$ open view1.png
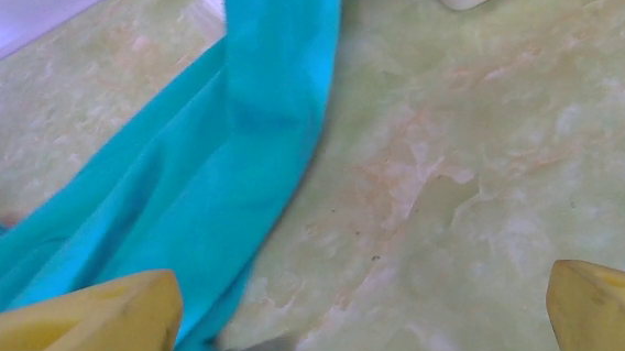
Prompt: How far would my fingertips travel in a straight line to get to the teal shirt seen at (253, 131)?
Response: 215 mm

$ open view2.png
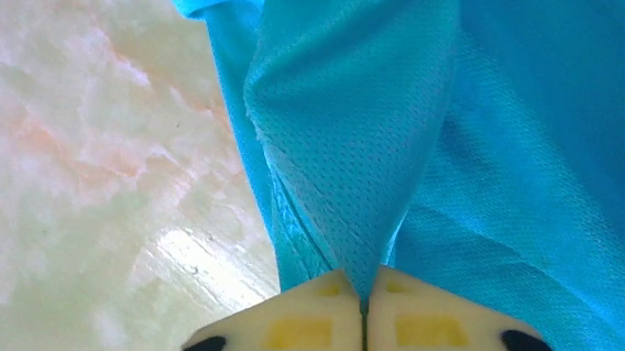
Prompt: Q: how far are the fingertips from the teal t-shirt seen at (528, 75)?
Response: 85 mm

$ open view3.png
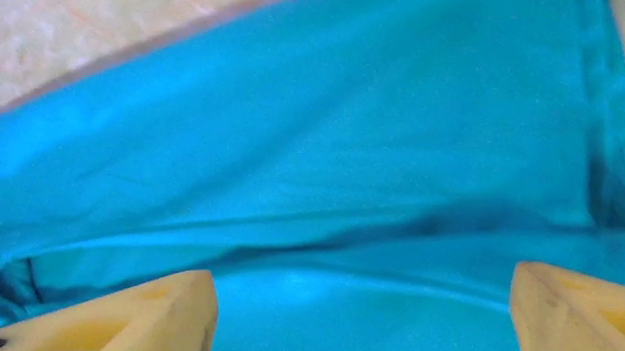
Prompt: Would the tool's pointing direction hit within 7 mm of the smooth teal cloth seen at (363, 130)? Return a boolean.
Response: false

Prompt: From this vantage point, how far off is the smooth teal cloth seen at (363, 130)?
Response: 203 mm

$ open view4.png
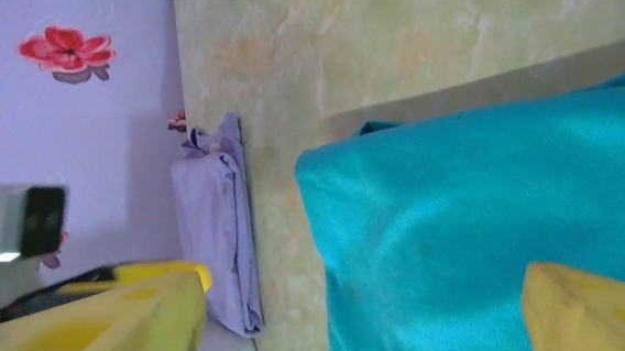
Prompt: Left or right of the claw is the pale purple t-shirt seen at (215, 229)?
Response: left

